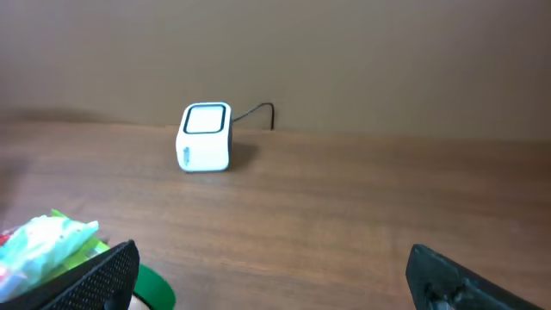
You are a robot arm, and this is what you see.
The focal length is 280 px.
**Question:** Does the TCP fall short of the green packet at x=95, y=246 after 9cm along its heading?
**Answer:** Yes.

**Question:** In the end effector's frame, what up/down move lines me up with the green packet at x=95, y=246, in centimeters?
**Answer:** 17 down

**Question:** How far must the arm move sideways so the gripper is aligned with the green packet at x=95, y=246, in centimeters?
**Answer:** 21 left

